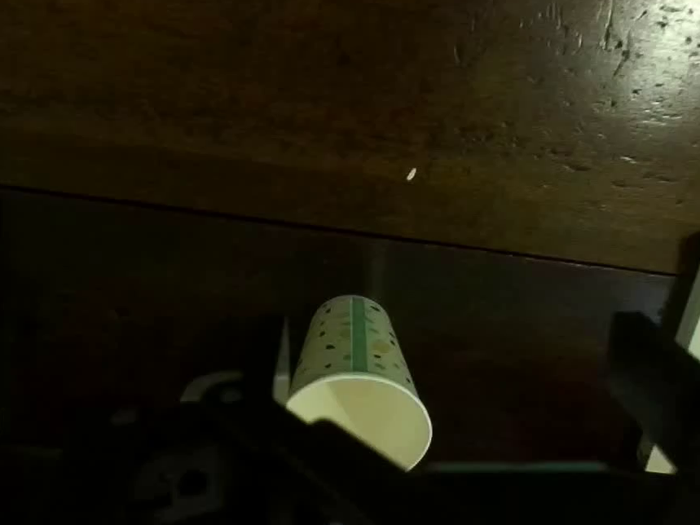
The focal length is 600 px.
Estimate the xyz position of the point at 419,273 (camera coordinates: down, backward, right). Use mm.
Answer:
(8, -424, 49)

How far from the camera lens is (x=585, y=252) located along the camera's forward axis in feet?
1.38

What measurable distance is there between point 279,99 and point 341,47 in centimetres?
5.0

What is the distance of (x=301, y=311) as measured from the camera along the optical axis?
43.6cm

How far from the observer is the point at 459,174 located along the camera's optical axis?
0.40 metres

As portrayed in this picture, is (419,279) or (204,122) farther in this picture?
(419,279)

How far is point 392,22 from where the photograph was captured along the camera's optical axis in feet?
1.19

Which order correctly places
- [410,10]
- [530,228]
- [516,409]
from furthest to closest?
[516,409] > [530,228] > [410,10]

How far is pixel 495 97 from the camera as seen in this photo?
0.38 metres

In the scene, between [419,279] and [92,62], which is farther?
[419,279]

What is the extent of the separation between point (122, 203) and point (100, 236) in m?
0.03

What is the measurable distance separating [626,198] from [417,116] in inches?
6.00

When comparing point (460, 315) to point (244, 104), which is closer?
point (244, 104)

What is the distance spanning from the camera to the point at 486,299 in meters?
0.43

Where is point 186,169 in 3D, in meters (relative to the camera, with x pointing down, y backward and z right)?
(-0.061, -0.390, -0.107)

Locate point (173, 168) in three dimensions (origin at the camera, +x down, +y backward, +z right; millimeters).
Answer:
(-62, -389, -115)

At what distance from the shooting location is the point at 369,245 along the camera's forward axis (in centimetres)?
41.3

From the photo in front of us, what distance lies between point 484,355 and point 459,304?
0.163ft

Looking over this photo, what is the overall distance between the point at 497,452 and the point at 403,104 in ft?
0.97

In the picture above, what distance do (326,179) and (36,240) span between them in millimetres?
206

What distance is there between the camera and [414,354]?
1.489ft

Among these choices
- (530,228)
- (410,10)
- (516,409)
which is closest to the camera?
(410,10)

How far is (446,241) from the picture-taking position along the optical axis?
41.4cm
